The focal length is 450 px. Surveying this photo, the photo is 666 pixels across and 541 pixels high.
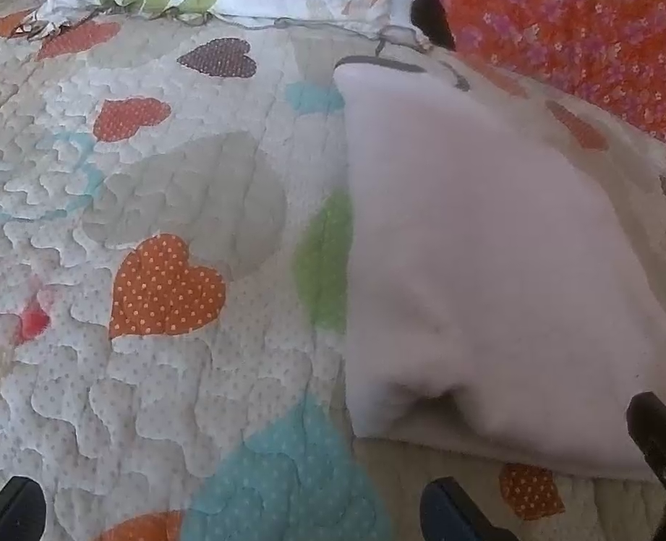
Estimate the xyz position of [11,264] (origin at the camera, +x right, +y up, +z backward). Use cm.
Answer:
(-16.0, 1.0, -18.3)

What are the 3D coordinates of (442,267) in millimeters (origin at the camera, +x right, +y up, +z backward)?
(43, 2, -174)

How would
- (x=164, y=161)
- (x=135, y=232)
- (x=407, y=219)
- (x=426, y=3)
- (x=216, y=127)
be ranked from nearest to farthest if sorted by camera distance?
(x=407, y=219) → (x=135, y=232) → (x=164, y=161) → (x=216, y=127) → (x=426, y=3)

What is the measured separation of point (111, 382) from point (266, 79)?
0.28 metres

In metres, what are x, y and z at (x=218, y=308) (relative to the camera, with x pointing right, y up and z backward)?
(-0.051, -0.017, -0.193)

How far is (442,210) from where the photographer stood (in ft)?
0.66

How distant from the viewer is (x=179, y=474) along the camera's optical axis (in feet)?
0.47

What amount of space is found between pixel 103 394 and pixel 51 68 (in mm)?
333

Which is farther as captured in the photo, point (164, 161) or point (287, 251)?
point (164, 161)

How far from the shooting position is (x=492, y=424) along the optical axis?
15.1 centimetres

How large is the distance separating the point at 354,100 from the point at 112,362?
0.21 m

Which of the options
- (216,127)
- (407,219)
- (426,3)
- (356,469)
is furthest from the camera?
(426,3)

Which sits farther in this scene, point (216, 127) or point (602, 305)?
point (216, 127)

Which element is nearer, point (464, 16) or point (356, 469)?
point (356, 469)

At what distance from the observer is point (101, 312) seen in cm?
17.7

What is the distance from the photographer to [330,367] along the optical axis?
0.612 ft

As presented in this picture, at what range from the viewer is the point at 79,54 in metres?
0.34

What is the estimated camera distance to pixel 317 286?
0.704 ft

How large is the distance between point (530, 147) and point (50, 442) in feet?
1.11

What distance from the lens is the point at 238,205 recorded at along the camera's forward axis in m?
0.24

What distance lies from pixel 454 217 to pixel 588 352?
0.309 ft

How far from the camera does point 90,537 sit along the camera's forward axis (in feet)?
0.38

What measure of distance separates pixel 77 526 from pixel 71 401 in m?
0.05
